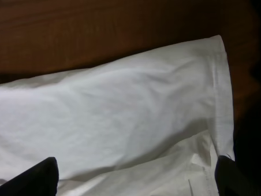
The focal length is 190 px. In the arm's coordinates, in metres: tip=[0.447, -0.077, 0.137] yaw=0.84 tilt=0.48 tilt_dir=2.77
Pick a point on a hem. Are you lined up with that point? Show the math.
Hem: at (219, 87)
Going straight down, the gripper lands at: (156, 132)
Offset right in the picture ≈ 0.075 m
Offset up in the picture ≈ 0.057 m
Picture right, in the arm's axes = (cos(yaw), sin(yaw)) = (cos(0.84), sin(0.84)) = (0.667, 0.745)
Picture up, in the arm's axes = (-sin(yaw), cos(yaw)) = (-0.745, 0.667)
Move = offset right × picture right + offset up × picture up = 0.075 × (0.667, 0.745) + 0.057 × (-0.745, 0.667) = (0.008, 0.094) m
Goal = tip + move = (0.447, -0.077) + (0.008, 0.094) = (0.455, 0.017) m
Length of the move = √(0.008² + 0.094²) = 0.094 m
Lined up (within 0.02 m)? 0.094 ≥ 0.02, so no
